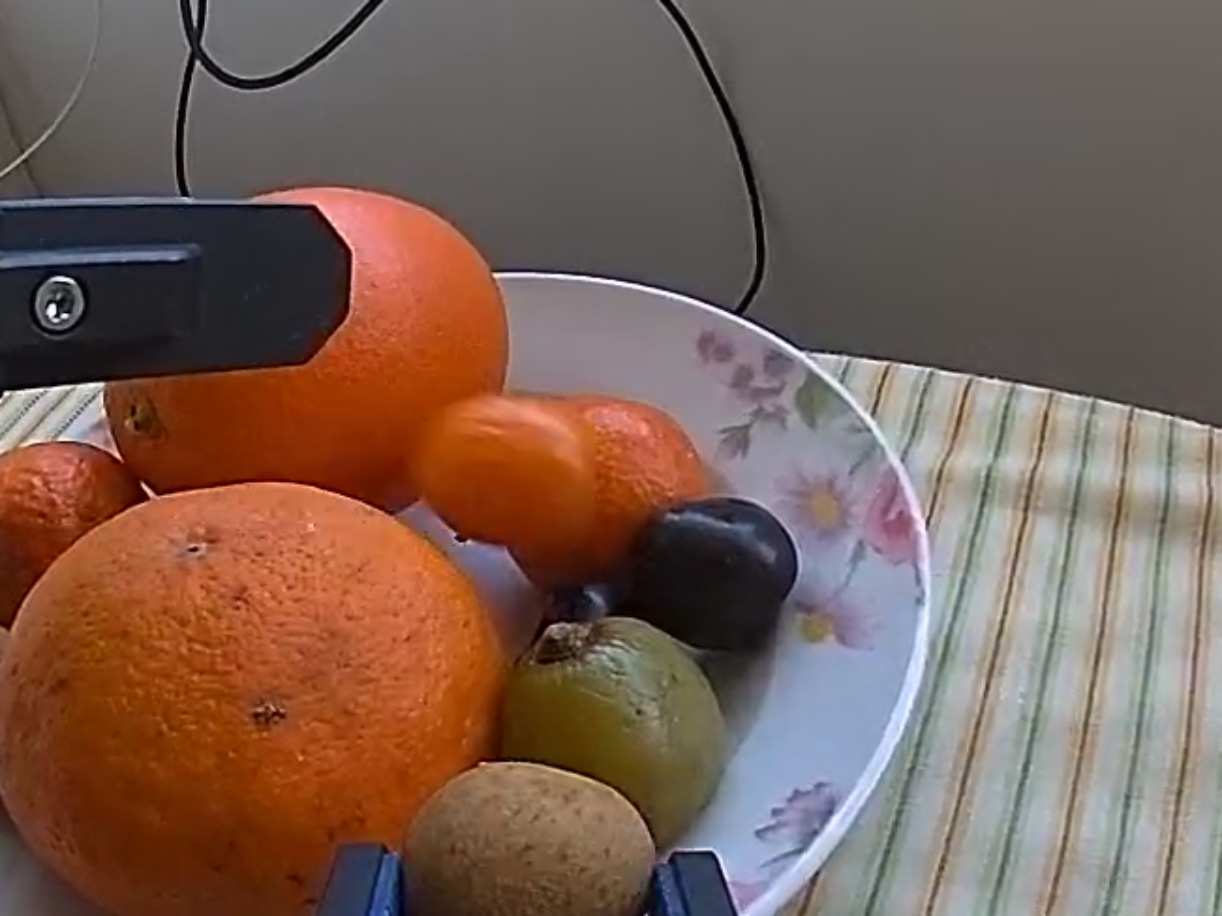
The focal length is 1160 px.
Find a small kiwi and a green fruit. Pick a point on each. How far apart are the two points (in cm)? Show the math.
Small kiwi: pixel (520, 866), depth ≈ 11.4 cm
Green fruit: pixel (614, 704), depth ≈ 15.0 cm
Offset across the image ≈ 1.8 cm
Depth offset = 15.0 − 11.4 = 3.6 cm
Straight-line distance = √(offset across the image² + depth offset²) = √(1.8² + 3.6²) = 4.0 cm
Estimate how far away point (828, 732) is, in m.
0.155
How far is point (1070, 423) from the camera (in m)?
0.228
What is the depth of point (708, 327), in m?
0.221
